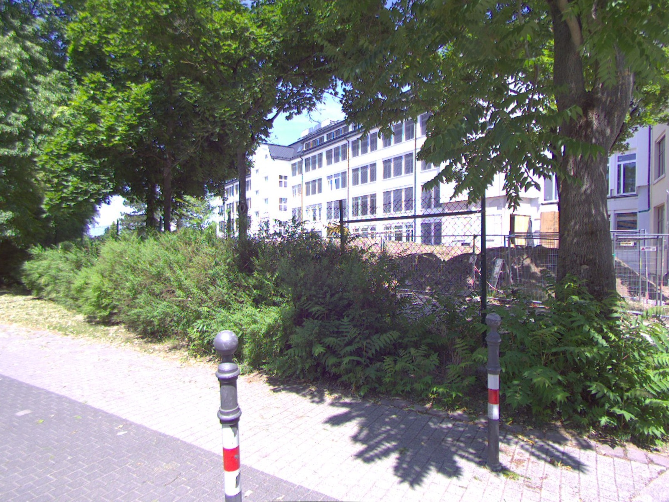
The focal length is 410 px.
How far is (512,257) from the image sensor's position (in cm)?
1397

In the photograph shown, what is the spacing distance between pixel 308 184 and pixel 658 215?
162ft

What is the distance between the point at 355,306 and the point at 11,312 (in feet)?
26.4

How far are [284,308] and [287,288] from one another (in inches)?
12.9

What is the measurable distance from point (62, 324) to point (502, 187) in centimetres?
761

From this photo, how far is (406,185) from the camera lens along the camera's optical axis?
4946 centimetres

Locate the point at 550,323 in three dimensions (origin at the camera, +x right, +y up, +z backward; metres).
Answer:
(2.02, -0.65, -3.97)

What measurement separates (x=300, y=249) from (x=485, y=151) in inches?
117

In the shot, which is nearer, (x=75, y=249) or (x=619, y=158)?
(x=75, y=249)

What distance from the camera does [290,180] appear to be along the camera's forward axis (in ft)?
239

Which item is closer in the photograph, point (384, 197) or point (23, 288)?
point (23, 288)

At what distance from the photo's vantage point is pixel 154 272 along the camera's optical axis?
657 centimetres

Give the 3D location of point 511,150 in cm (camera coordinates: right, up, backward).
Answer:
(148, 81, -356)

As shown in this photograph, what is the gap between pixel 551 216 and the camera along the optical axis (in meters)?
4.66

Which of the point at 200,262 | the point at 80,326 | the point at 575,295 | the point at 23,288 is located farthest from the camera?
the point at 23,288

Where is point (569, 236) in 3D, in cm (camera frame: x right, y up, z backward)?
(243, 14, -440)

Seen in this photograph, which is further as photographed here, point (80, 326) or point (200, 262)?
point (80, 326)

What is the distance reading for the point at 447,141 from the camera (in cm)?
344

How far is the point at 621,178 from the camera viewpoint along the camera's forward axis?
3751 centimetres

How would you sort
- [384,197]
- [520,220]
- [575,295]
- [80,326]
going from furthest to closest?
[384,197], [520,220], [80,326], [575,295]

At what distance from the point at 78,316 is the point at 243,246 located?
15.4ft

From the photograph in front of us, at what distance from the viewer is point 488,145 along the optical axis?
341 centimetres

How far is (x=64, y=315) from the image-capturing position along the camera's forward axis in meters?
8.33
